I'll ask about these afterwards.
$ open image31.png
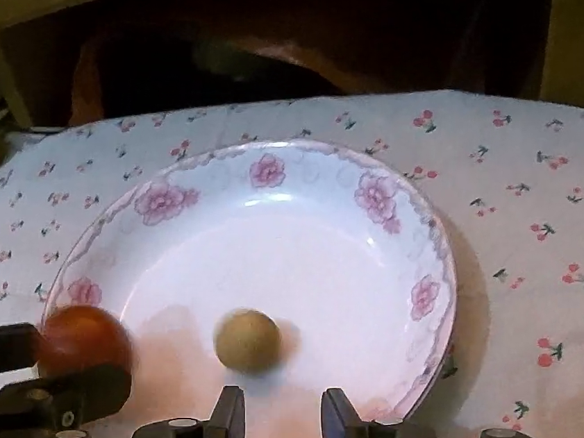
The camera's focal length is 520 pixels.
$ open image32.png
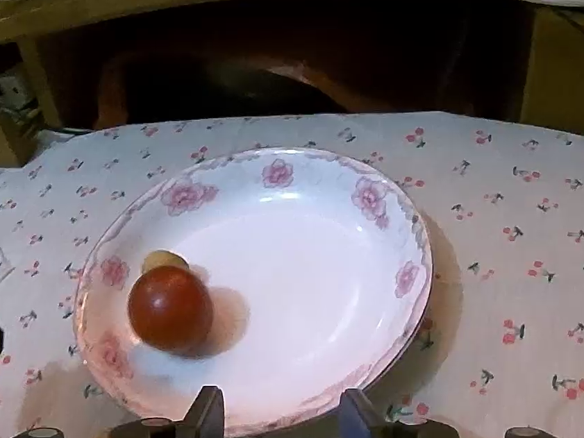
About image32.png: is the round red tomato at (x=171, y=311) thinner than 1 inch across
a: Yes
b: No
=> b
